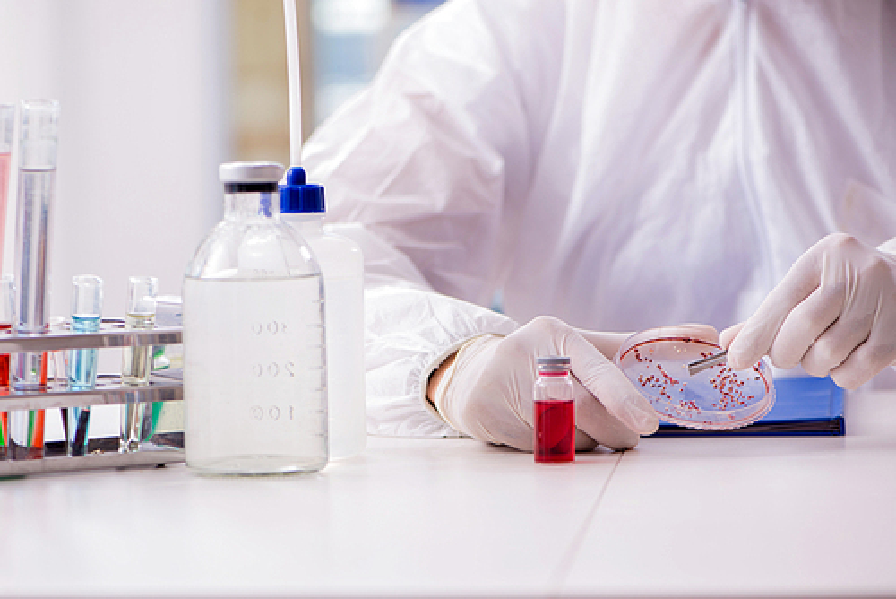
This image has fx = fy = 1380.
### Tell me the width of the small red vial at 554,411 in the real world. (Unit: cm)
About 2.3 cm, judging by the image.

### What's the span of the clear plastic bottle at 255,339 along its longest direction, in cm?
Roughly 16.6 cm.

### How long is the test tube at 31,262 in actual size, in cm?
Roughly 19.6 cm.

